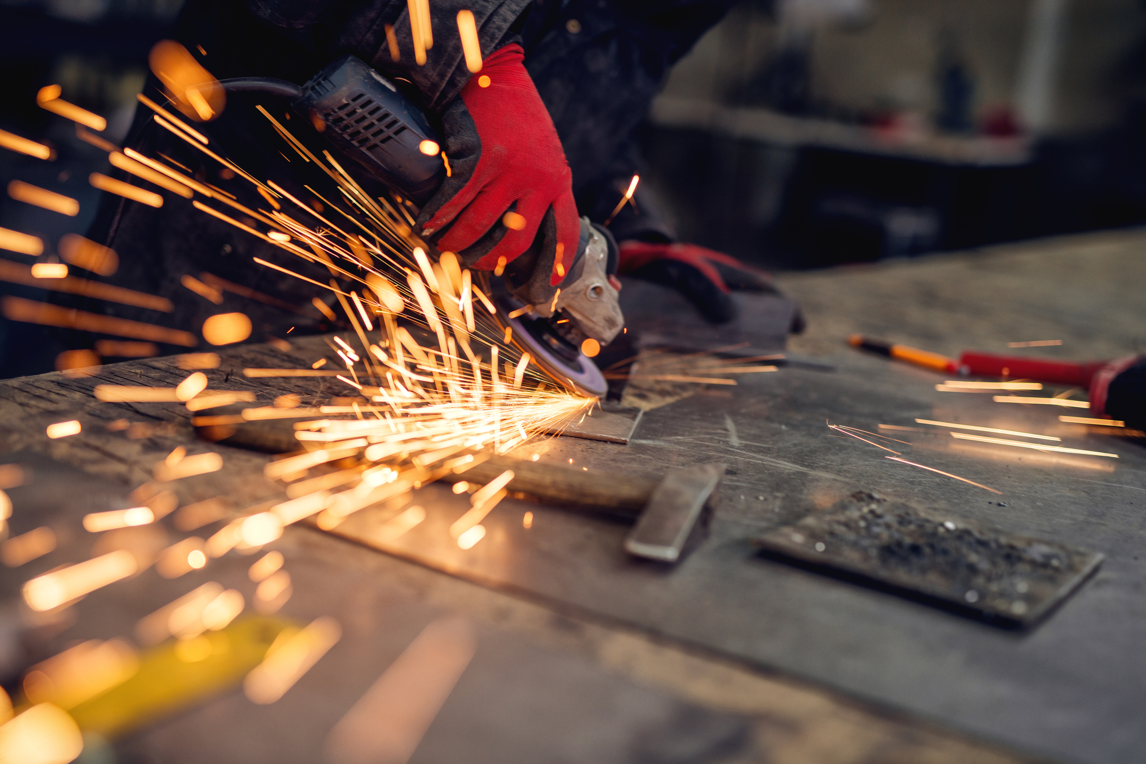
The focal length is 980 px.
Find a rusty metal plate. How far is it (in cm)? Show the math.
Pixel: (935, 557)
Edge pixels: (753, 540), (1076, 584)
Size in the image = sqrt((1076 - 753)**2 + (584 - 540)**2) = 326 px
Real size ~ 16.4 cm
Distance = focal length * real size / size in the image = 980 * 16.4 / 326 = 49.3 cm
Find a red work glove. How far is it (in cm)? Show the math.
Pixel: (503, 172)
Edge pixels: (496, 53), (508, 261)
Size in the image = sqrt((508 - 496)**2 + (261 - 53)**2) = 208 px
Real size ~ 13.3 cm
Distance = focal length * real size / size in the image = 980 * 13.3 / 208 = 62.7 cm
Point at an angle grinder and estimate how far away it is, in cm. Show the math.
Pixel: (419, 175)
Edge pixels: (230, 79), (605, 381)
Size in the image = sqrt((605 - 230)**2 + (381 - 79)**2) = 481 px
Real size ~ 30.0 cm
Distance = focal length * real size / size in the image = 980 * 30.0 / 481 = 61.1 cm
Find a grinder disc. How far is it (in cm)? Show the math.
Pixel: (549, 347)
Edge pixels: (484, 285), (604, 396)
Size in the image = sqrt((604 - 484)**2 + (396 - 285)**2) = 163 px
Real size ~ 11.8 cm
Distance = focal length * real size / size in the image = 980 * 11.8 / 163 = 70.9 cm
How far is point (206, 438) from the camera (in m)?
0.558
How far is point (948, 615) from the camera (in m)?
0.459
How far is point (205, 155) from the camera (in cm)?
75.7
